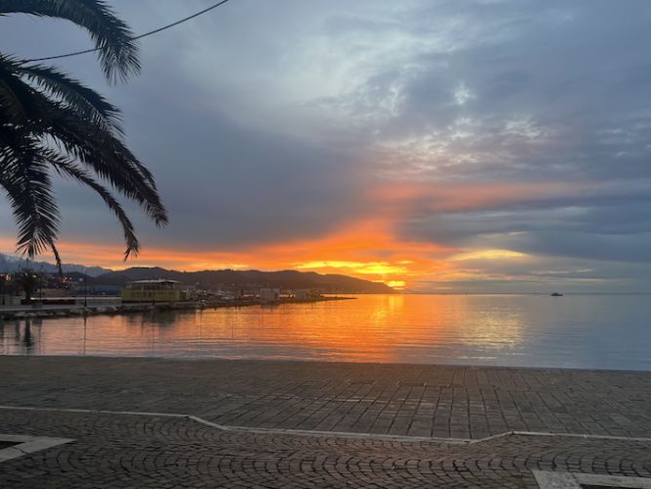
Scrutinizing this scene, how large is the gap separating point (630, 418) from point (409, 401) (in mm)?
3079

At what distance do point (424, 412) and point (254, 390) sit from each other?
3166 mm

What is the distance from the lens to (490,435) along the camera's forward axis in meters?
6.78

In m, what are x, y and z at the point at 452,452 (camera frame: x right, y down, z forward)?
(1.34, 2.18, 5.93)

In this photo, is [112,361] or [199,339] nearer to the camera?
[112,361]

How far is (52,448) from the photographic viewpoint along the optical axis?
5.93m

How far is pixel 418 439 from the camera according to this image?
649cm

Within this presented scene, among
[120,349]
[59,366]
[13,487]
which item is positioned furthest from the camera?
[120,349]

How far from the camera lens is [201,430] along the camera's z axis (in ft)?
22.6

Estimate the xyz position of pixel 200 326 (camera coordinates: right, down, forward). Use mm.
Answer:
(-12691, 8345, 57655)

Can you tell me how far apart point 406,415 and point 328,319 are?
67.0 m

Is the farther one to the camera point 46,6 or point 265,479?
point 46,6

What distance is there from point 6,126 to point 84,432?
3582 millimetres

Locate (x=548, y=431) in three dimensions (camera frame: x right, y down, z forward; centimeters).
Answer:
(276, 232, 697)

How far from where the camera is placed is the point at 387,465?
5354mm

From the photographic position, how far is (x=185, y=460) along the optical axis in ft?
18.1

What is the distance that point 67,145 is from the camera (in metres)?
7.05

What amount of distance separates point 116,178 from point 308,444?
4093mm

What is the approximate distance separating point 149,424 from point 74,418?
111 centimetres

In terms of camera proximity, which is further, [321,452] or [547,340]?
[547,340]

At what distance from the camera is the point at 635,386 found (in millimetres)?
10080

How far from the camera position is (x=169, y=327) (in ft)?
181

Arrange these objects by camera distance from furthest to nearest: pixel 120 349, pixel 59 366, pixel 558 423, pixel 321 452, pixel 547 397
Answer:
pixel 120 349 > pixel 59 366 > pixel 547 397 > pixel 558 423 > pixel 321 452
